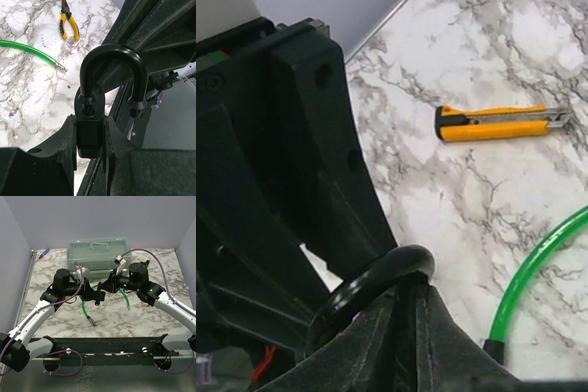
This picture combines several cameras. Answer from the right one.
<question>How much is the width of the orange utility knife @ (498, 121) (cm)? A rough figure will do. Digits only.</question>
<answer>3</answer>
<question>Depth of the orange utility knife @ (498, 121) from the viewer (cm)? A rough figure will do. Digits only.</question>
<answer>48</answer>
<question>Depth reading at the glossy shackle @ (364, 284) (cm)? A rough figure will do. Digits only.</question>
<answer>13</answer>
